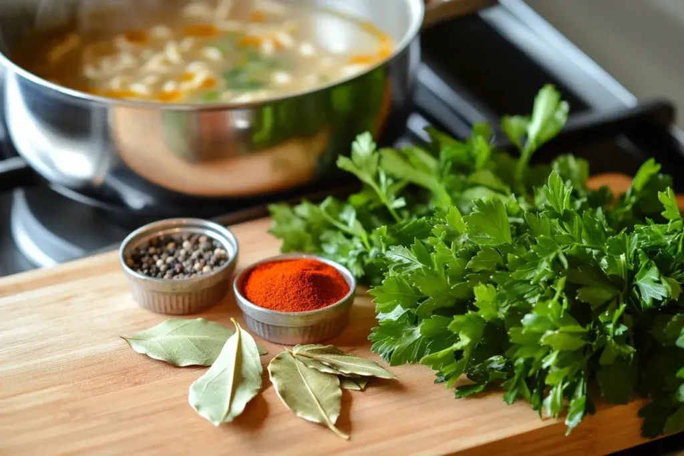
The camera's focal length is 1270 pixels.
Report the depth value at the dried bay leaf at (182, 342). about 67.6 cm
Looking at this photo, is the small metal ramekin at (296, 320) or pixel (57, 54) farther from where the picture was taken? pixel (57, 54)
How far from the small metal ramekin at (296, 320) is the red paprika powder at (294, 286)? about 2.5 cm
Guess how far the red paprika powder at (294, 286) is from the lens. about 69.5 cm
Quick one: depth of pixel (399, 344)? about 66.5 cm
